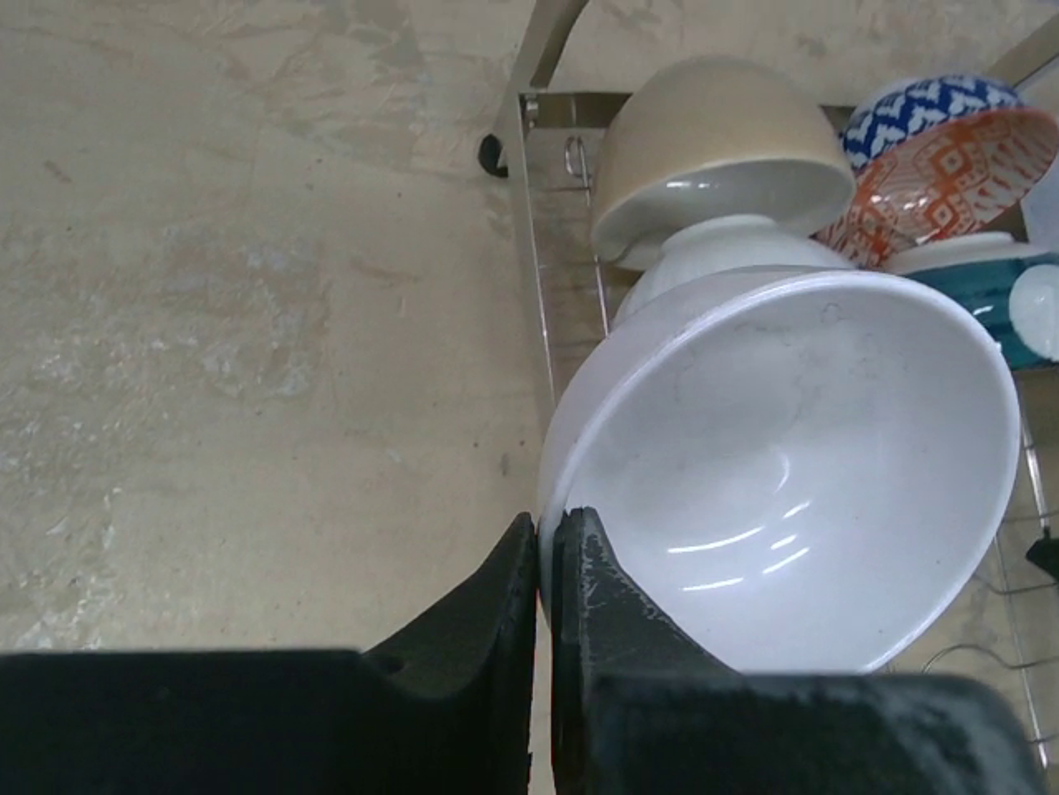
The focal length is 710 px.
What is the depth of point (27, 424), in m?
0.291
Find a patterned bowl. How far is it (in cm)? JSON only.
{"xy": [920, 103], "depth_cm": 31.1}
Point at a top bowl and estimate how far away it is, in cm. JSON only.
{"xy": [720, 144], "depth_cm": 26.0}
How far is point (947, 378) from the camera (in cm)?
15.8
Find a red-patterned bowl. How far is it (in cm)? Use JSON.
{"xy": [960, 173], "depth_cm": 37.6}
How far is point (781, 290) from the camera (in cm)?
13.0
